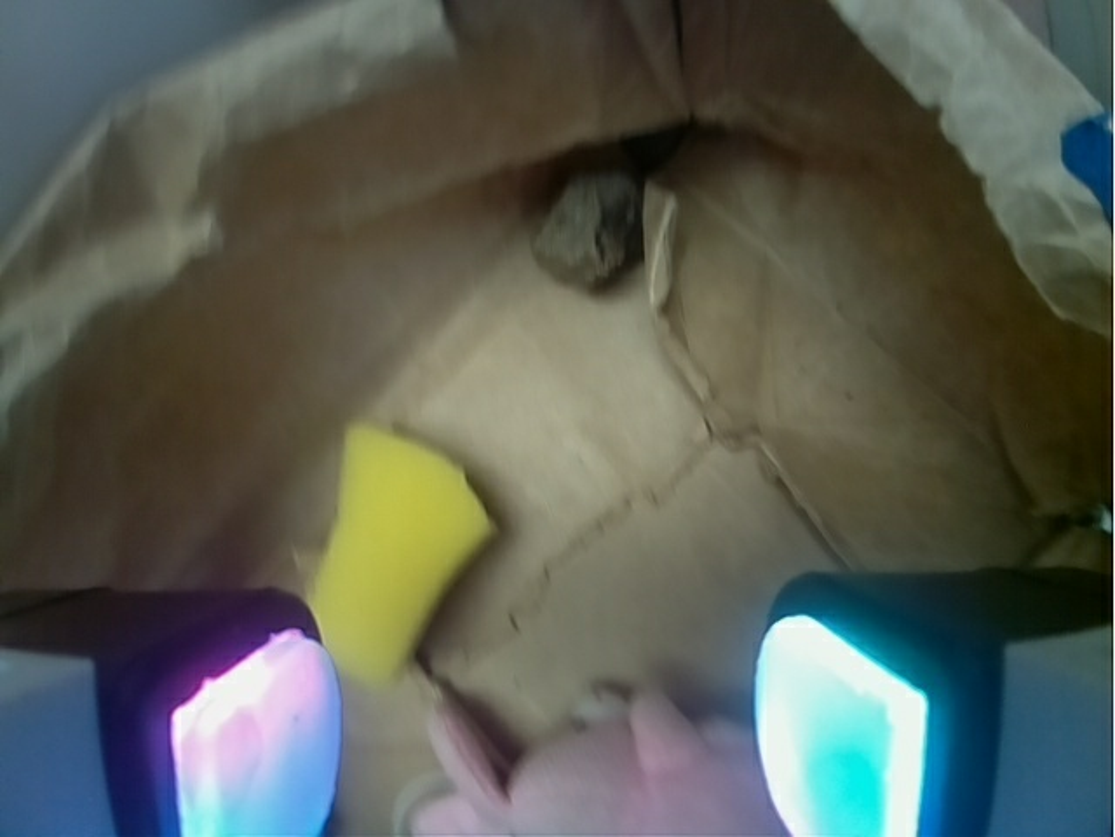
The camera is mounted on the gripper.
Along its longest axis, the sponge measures 6 cm.
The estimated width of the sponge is 3 cm.
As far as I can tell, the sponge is 14 cm from the camera.
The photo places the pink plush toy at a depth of 12 cm.
